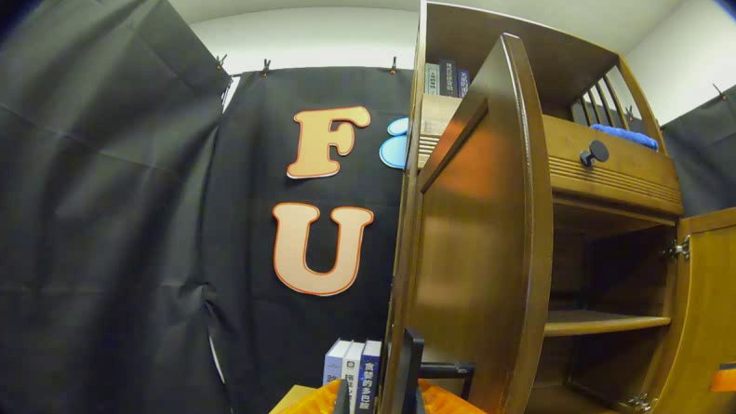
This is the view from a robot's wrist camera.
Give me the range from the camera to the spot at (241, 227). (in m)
0.952 metres
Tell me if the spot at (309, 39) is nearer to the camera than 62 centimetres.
No
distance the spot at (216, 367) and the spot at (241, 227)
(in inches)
22.5 inches
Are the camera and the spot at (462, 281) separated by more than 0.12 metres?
Yes
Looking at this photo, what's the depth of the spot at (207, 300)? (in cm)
84.1 centimetres
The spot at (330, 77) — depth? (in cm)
106.9 centimetres
